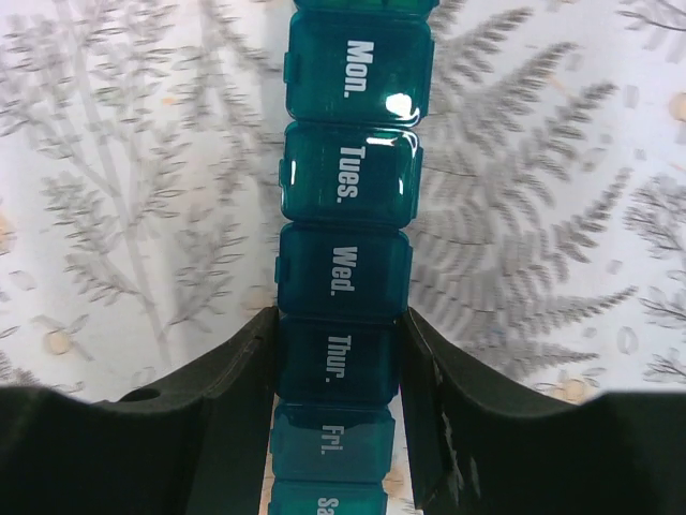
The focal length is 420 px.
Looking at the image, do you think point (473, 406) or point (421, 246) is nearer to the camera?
point (473, 406)

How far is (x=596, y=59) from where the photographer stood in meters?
0.14

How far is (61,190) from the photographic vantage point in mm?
144

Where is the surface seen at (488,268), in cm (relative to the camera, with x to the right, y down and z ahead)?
(5.2, 0.2, 15.0)

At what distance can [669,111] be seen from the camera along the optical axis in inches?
5.49

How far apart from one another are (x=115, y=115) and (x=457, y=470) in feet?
0.47

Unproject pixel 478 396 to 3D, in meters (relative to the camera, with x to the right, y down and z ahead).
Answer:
(0.024, 0.023, 0.073)

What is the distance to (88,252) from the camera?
148 millimetres

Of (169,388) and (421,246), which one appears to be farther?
(421,246)

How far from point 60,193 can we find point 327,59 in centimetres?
10.3

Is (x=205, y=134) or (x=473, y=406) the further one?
(x=205, y=134)

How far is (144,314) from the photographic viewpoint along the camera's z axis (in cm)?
15.3

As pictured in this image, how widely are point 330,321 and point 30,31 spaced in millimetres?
133

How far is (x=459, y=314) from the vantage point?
0.15 meters

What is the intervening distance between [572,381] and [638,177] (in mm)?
78

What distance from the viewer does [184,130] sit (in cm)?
14.0

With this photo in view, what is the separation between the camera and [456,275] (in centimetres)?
15.1

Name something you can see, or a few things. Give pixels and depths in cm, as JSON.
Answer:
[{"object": "teal pill box", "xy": [348, 172], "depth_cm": 12.0}]
